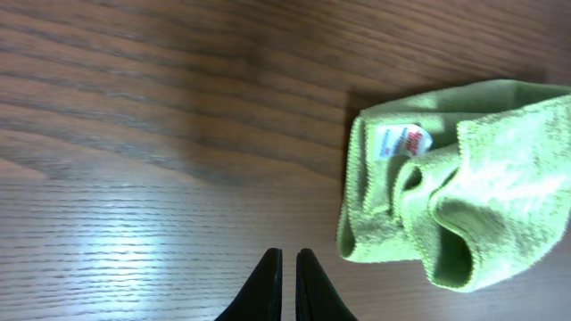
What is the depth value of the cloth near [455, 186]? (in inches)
Approximately 6.7in
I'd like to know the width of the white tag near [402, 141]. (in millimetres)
Approximately 17mm
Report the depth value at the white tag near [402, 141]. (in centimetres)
Approximately 16.3cm
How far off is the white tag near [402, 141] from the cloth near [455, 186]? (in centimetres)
Approximately 4.5cm
